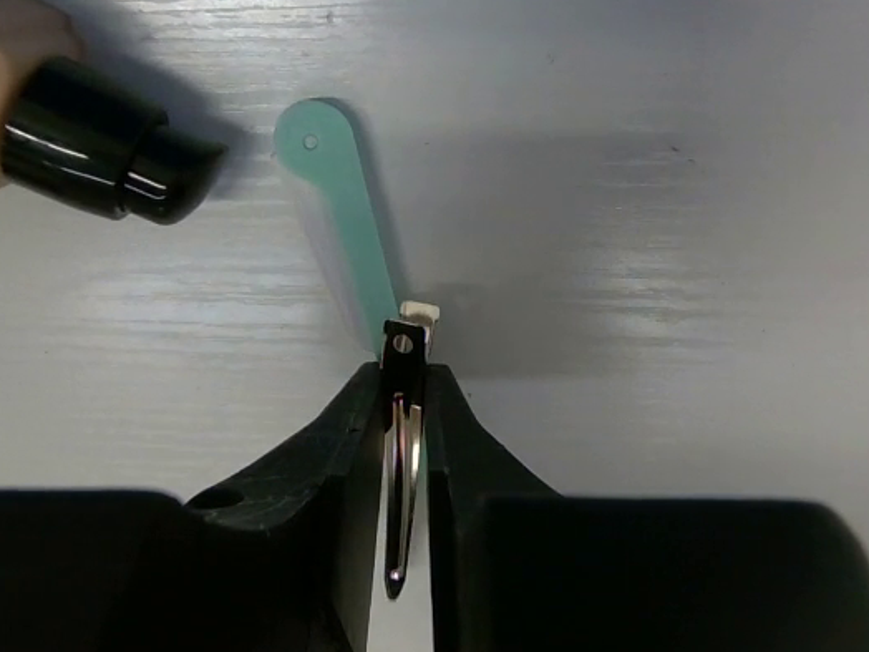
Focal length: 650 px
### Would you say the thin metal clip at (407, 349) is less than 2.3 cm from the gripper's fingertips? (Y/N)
Y.

